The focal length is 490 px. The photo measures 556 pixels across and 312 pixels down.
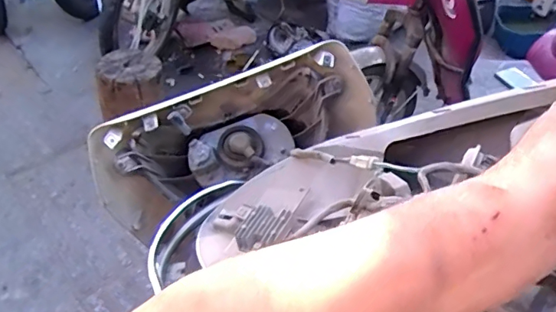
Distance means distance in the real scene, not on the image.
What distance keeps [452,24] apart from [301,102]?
0.62m

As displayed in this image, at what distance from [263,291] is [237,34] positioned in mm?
2092

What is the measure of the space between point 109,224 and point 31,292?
27.3 cm

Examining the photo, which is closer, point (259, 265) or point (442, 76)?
point (259, 265)

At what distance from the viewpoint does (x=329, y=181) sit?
0.68m

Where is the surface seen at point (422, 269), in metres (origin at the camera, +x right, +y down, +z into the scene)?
(0.075, 0.059, 0.254)

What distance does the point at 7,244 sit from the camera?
144.1 cm

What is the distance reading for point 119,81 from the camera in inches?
58.76

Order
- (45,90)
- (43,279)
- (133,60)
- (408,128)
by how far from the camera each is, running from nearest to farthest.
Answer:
(408,128)
(43,279)
(133,60)
(45,90)

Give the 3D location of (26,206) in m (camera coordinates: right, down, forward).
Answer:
(-0.787, 0.157, 1.540)

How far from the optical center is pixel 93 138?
29.14 inches

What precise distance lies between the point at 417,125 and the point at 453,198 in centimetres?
42.5

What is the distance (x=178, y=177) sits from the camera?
0.84m

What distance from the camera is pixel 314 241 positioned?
0.964ft

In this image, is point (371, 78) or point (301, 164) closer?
point (301, 164)

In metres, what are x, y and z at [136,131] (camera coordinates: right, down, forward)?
(-0.217, -0.038, 0.757)

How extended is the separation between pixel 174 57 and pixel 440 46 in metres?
1.23

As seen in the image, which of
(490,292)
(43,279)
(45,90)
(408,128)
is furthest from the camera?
(45,90)

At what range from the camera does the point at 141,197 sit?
821 millimetres

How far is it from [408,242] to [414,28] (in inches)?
46.19

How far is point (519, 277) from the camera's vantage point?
0.27 m

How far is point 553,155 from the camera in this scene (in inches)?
9.91

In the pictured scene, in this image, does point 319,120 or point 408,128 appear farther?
point 319,120
